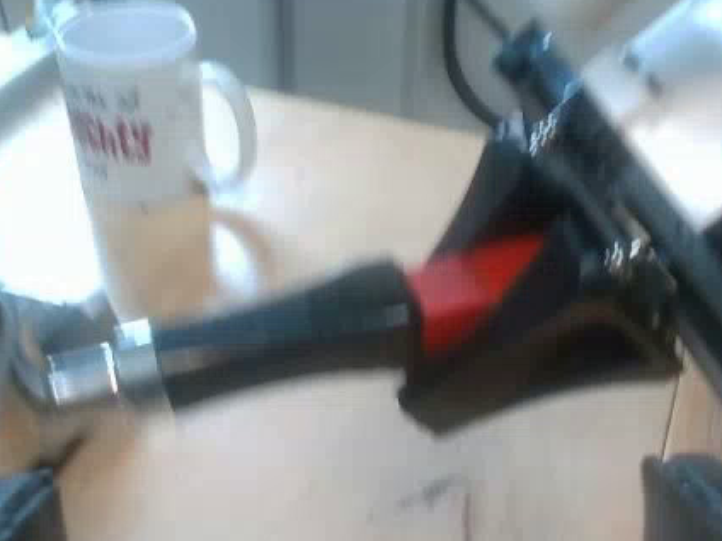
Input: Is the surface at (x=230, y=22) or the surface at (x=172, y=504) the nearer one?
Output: Comparing how far the surface at (x=230, y=22) and the surface at (x=172, y=504) are from the camera, the nearer is the surface at (x=172, y=504).
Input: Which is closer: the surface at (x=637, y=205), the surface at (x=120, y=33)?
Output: Between the surface at (x=637, y=205) and the surface at (x=120, y=33), the one that comes first in depth is the surface at (x=637, y=205).
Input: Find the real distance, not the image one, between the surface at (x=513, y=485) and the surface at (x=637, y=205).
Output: The distance from the surface at (x=513, y=485) to the surface at (x=637, y=205) is 24.2 cm.
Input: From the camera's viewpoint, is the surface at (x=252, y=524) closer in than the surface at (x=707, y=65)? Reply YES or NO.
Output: NO
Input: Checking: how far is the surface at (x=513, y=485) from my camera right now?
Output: In camera coordinates, the surface at (x=513, y=485) has a depth of 46.5 cm.
